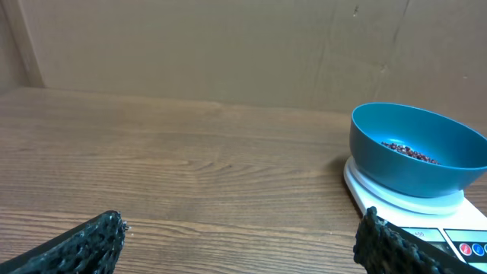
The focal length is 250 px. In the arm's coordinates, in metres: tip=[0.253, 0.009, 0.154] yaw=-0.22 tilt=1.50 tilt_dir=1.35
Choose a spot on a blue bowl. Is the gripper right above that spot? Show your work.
Blue bowl: at (408, 125)
Going straight down, the gripper lands: below the picture
Offset right in the picture ≈ 0.271 m
Offset up in the picture ≈ 0.284 m
Picture right, in the arm's axes = (cos(yaw), sin(yaw)) = (cos(-0.22), sin(-0.22)) = (0.976, -0.218)
Picture up, in the arm's axes = (-sin(yaw), cos(yaw)) = (0.218, 0.976)
Move = offset right × picture right + offset up × picture up = 0.271 × (0.976, -0.218) + 0.284 × (0.218, 0.976) = (0.326, 0.218) m
New position = tip + move = (0.253, 0.009) + (0.326, 0.218) = (0.579, 0.227) m
Distance to move = √(0.326² + 0.218²) = 0.392 m
Lined up (within 0.02 m)? 0.392 ≥ 0.02, so no
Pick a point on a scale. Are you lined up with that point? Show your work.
Scale: at (444, 220)
Going straight down, the gripper lands: below the picture
Offset right in the picture ≈ 0.255 m
Offset up in the picture ≈ 0.141 m
Picture right, in the arm's axes = (cos(yaw), sin(yaw)) = (cos(-0.22), sin(-0.22)) = (0.976, -0.218)
Picture up, in the arm's axes = (-sin(yaw), cos(yaw)) = (0.218, 0.976)
Move = offset right × picture right + offset up × picture up = 0.255 × (0.976, -0.218) + 0.141 × (0.218, 0.976) = (0.280, 0.082) m
New position = tip + move = (0.253, 0.009) + (0.280, 0.082) = (0.533, 0.091) m
Distance to move = √(0.280² + 0.082²) = 0.292 m
Lined up (within 0.02 m)? 0.292 ≥ 0.02, so no
